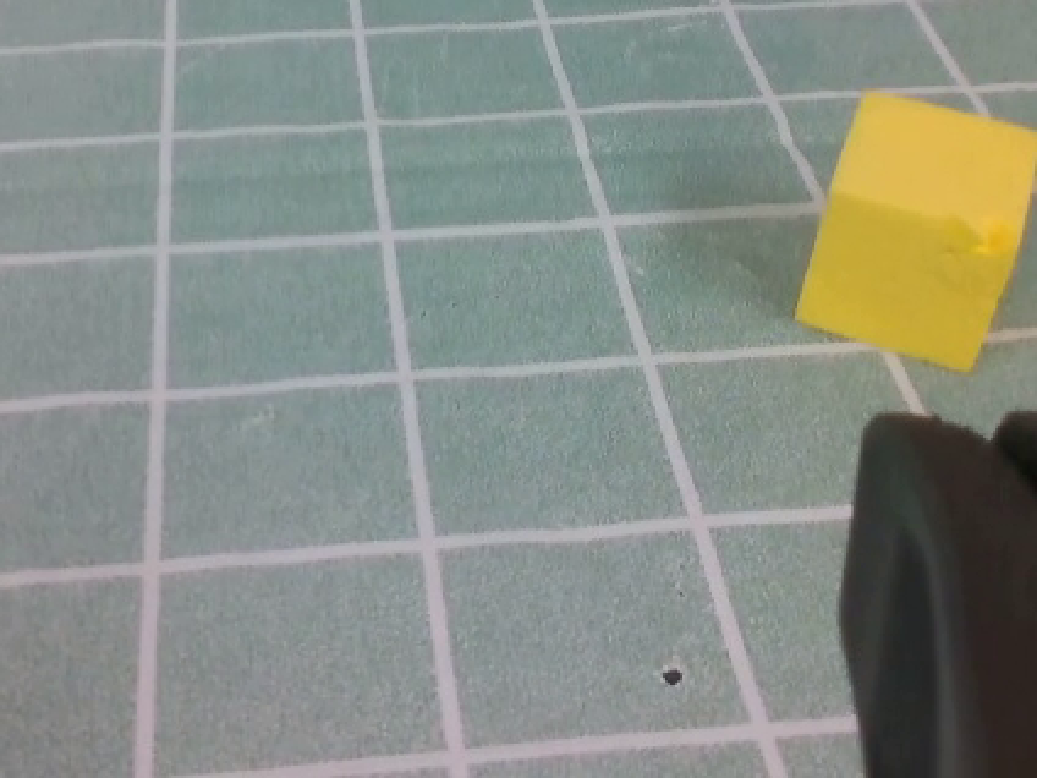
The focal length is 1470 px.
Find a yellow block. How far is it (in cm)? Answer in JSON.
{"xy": [920, 231], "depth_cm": 27.7}
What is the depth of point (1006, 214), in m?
0.275
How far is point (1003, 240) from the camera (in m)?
0.272
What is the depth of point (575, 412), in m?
0.286
